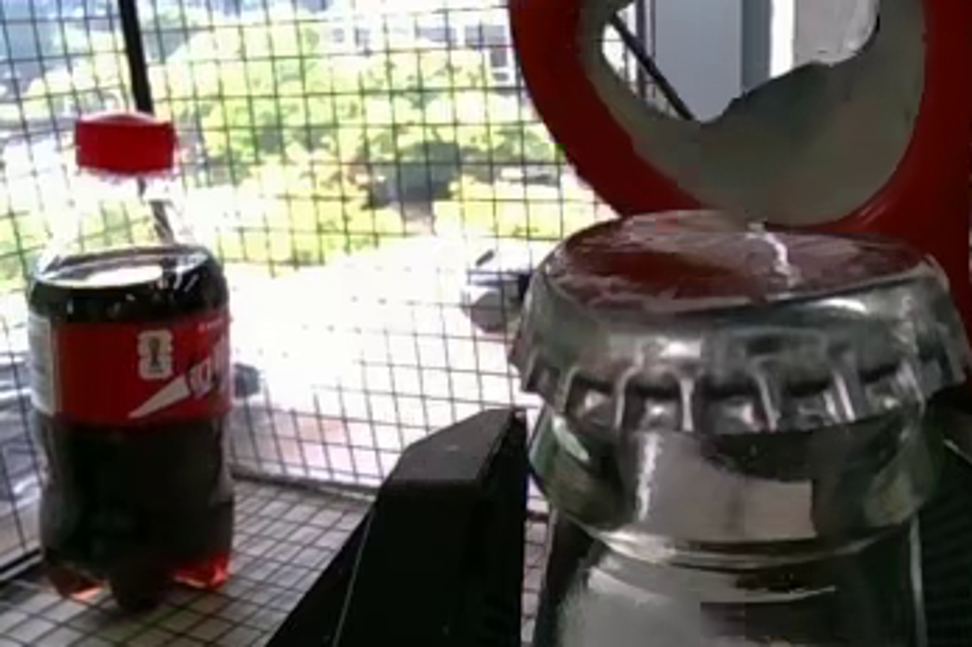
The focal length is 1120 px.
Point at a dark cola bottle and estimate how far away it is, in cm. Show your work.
Pixel: (127, 298)
Edges: (122, 115), (137, 605)
Size in pixels = √((137 - 122)² + (605 - 115)²) = 490 px
Physical size ≈ 15.8 cm
Depth = focal length × physical size / size in pixels = 1120 × 15.8 / 490 = 36.1 cm
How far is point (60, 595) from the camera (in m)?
0.370
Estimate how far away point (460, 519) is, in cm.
7.8
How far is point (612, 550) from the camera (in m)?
0.082
